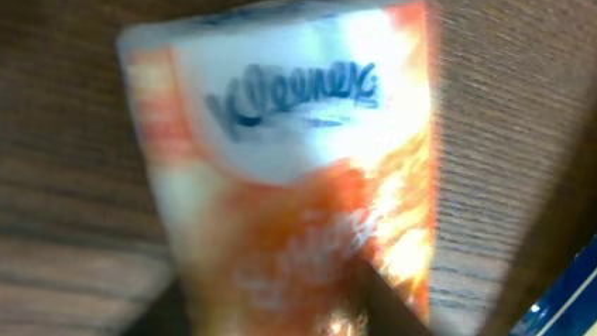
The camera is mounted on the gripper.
* **the orange Kleenex pocket tissue pack at [291, 187] fingertip range:** 0.030 m.
